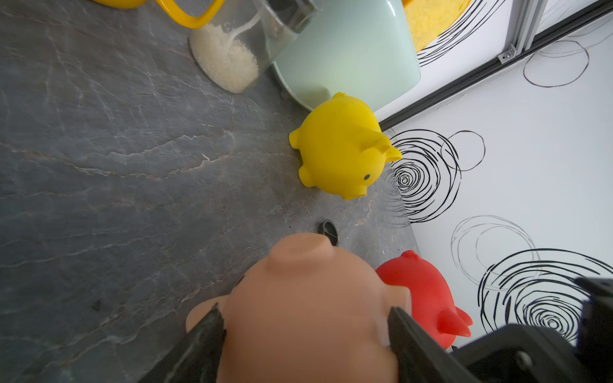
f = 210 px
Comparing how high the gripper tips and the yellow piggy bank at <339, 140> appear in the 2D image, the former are lower.
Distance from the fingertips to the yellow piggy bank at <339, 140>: 17.8 cm.
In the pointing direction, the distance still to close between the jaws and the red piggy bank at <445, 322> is 9.4 cm.
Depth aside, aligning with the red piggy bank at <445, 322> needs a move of 16.2 cm to the right and 14.6 cm down.
